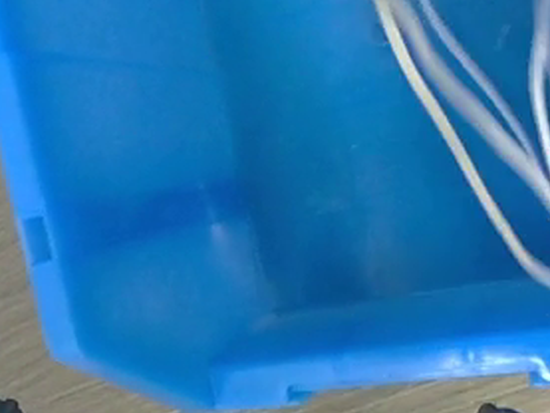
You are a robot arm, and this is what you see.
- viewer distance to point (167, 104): 258 millimetres
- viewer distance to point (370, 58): 269 millimetres
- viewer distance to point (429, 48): 259 millimetres
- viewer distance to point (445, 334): 220 millimetres
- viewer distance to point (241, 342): 264 millimetres
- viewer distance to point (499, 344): 208 millimetres
